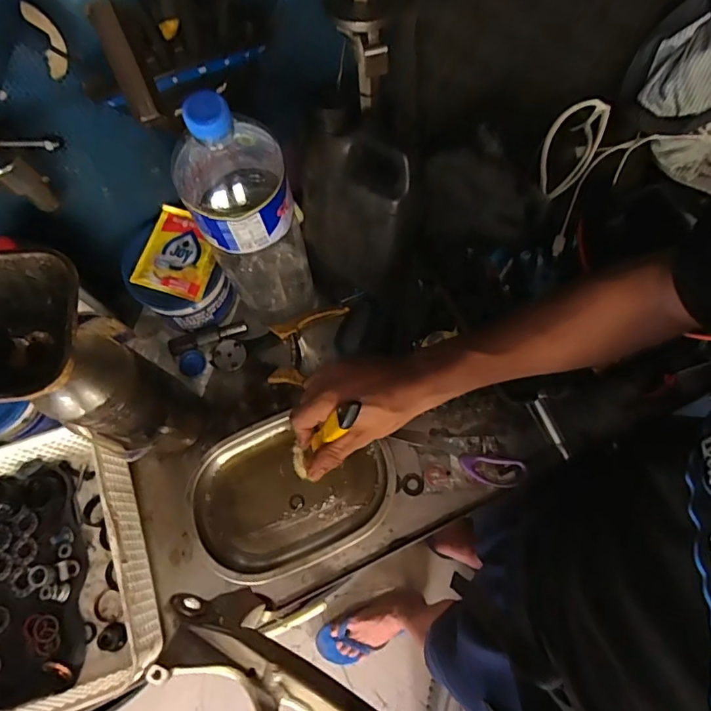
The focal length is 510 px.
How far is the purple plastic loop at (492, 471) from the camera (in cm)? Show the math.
Edge pixels: (457, 459), (525, 474)
Actual span ≈ 7.5 cm
Apparent span = √((525 − 457)² + (474 − 459)²) = 70 px
Depth = focal length × actual span ÷ apparent span = 510 × 7.5 ÷ 70 = 54.6 cm
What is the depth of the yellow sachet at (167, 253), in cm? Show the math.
Edge pixels: (188, 211), (156, 291)
Actual span ≈ 9.3 cm
Apparent span = √((188 − 156)² + (291 − 211)²) = 86 px
Depth = focal length × actual span ÷ apparent span = 510 × 9.3 ÷ 86 = 55.2 cm
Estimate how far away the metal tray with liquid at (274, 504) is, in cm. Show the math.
Edge pixels: (197, 537), (389, 450)
Actual span ≈ 23.1 cm
Apparent span = √((389 − 197)² + (537 − 450)²) = 211 px
Depth = focal length × actual span ÷ apparent span = 510 × 23.1 ÷ 211 = 55.8 cm
